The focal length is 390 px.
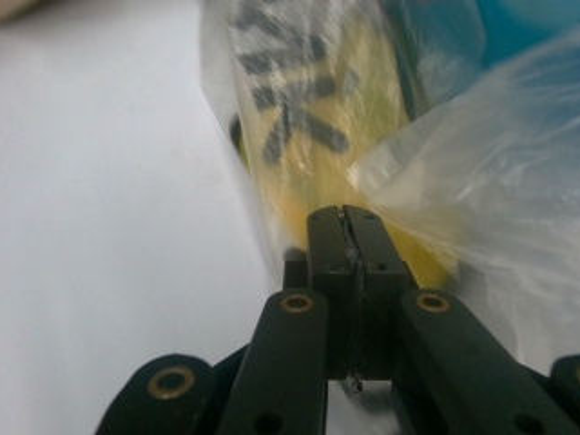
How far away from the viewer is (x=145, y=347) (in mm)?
115

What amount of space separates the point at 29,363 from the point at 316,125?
11.5cm

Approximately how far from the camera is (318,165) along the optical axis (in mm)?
126

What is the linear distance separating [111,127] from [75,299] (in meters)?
0.07

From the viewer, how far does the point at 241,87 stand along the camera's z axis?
0.15 m

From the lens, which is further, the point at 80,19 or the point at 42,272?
the point at 80,19

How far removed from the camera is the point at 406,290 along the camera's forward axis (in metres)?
0.08

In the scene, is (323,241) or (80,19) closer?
(323,241)

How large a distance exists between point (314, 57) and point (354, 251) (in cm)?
9.5

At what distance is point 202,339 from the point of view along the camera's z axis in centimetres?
11.3

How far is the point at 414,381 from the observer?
68mm

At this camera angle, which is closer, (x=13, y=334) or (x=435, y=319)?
(x=435, y=319)

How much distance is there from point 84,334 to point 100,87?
10.5cm

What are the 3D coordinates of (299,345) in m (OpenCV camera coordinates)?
(0.002, 0.020, 0.063)

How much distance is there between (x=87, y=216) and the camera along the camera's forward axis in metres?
0.14

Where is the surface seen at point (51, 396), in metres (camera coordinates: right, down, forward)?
(-0.067, 0.051, 0.114)

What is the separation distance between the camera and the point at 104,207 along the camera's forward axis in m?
0.14

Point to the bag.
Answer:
(559, 182)
